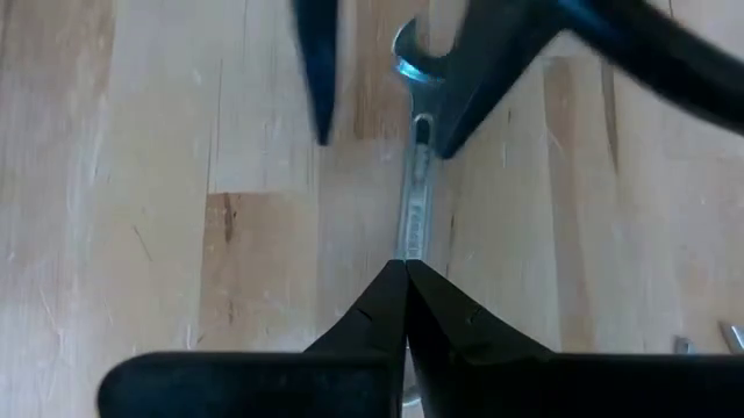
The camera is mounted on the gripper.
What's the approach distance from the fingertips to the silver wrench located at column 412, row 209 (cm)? Around 3.7 cm
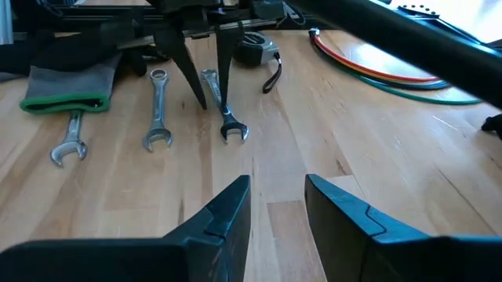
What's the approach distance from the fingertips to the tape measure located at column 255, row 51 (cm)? Around 27.4 cm
